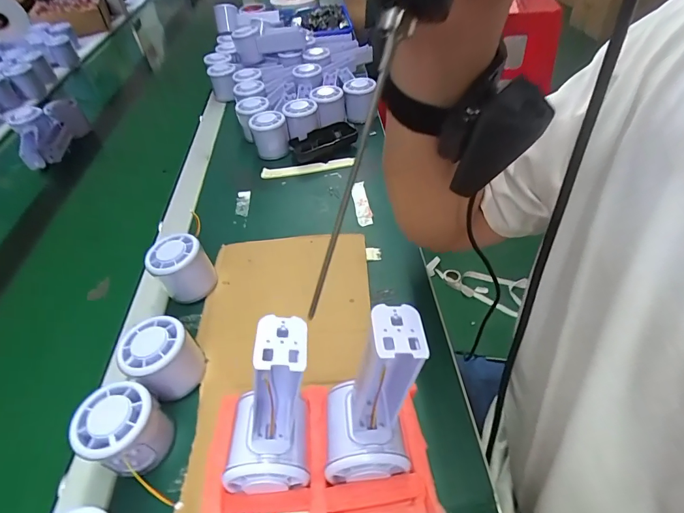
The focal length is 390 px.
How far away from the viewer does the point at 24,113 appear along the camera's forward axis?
64.6cm

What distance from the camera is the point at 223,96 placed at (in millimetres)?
745

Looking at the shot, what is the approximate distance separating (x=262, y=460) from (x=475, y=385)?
362 mm

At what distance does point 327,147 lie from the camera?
0.590m

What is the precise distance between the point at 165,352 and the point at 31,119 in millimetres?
580

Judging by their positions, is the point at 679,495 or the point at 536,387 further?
the point at 536,387

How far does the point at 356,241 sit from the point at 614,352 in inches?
11.02

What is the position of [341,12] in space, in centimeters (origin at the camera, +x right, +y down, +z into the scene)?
(-0.1, -65.1, 104.2)

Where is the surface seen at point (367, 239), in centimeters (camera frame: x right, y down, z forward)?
(3.1, -2.1, 47.8)

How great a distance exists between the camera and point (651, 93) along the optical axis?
236mm

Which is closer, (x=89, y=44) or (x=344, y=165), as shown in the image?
(x=344, y=165)

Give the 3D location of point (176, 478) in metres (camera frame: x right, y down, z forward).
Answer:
(-0.133, 0.178, 0.313)

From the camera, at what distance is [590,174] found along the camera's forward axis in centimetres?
27.7

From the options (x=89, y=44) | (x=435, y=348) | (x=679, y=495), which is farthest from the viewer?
(x=89, y=44)

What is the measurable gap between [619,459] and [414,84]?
0.278 metres

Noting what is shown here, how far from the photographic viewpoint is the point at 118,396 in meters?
0.302

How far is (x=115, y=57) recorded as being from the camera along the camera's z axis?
1041 mm

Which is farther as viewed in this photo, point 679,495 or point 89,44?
point 89,44

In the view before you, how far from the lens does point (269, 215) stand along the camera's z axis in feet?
1.730

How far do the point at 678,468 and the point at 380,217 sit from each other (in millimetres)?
362

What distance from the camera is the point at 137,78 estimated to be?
4.067 feet

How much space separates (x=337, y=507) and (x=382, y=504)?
29mm

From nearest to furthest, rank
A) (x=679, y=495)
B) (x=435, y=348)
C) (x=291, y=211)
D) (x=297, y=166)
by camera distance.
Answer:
1. (x=679, y=495)
2. (x=435, y=348)
3. (x=291, y=211)
4. (x=297, y=166)
